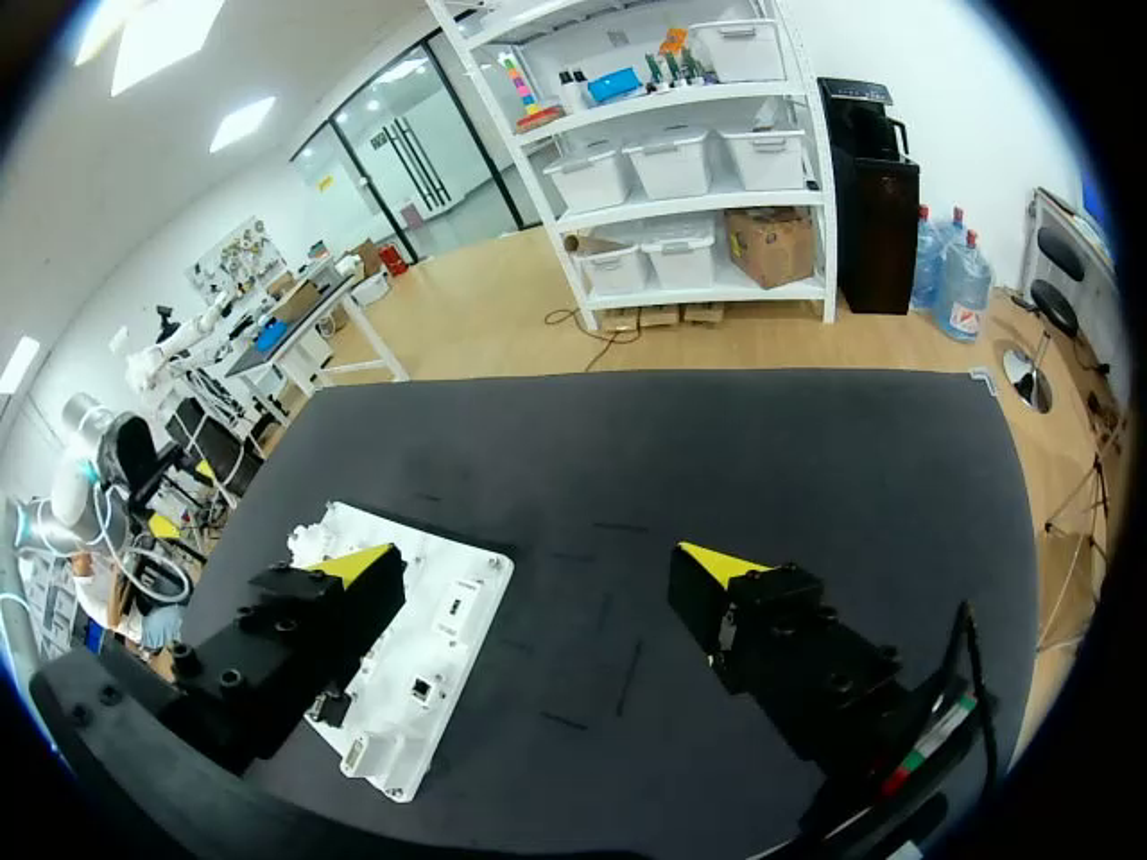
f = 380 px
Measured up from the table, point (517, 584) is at 0 cm.
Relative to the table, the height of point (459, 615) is 3 cm.
